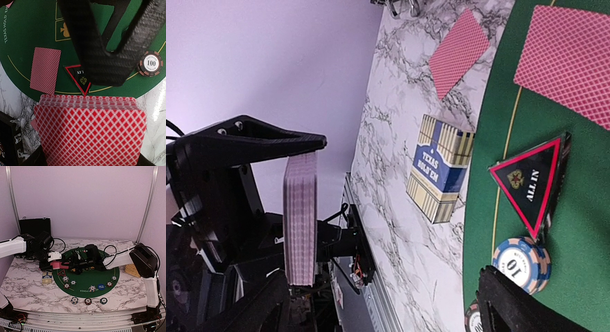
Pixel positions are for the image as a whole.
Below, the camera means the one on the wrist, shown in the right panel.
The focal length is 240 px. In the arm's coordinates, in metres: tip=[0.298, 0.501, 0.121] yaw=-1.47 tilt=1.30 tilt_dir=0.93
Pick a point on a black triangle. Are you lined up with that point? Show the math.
Black triangle: pixel (530, 178)
Spot straight below the gripper: (516, 259)
Gap right in the picture ≈ 0.013 m
Gap up in the picture ≈ 0.048 m
Picture right, in the arm's axes = (cos(yaw), sin(yaw)) = (cos(-1.47), sin(-1.47)) = (0.101, -0.995)
Picture up, in the arm's axes = (-sin(yaw), cos(yaw)) = (0.995, 0.101)
Move = gap right * picture right + gap up * picture up = 0.013 * (0.101, -0.995) + 0.048 * (0.995, 0.101) = (0.049, -0.008) m
Target = tip + move = (0.298, 0.501) + (0.049, -0.008) = (0.347, 0.493) m
Length of the move = sqrt(0.049^2 + (-0.008)^2) = 0.050 m
Lined up (within 0.02 m)? 0.050 >= 0.02, so no
